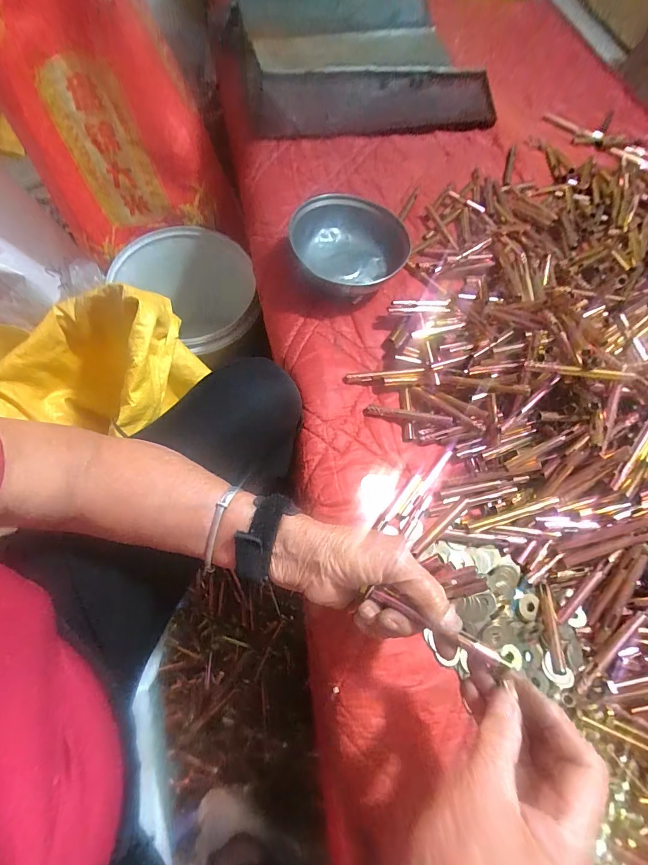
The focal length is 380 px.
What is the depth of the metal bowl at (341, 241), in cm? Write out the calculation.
Endpoints: (288, 244), (411, 244)
True size ≈ 15.3 cm
Size in the image = 411 - 288 = 123 px
Depth = focal length × true size / size in the image = 380 × 15.3 / 123 = 47.3 cm
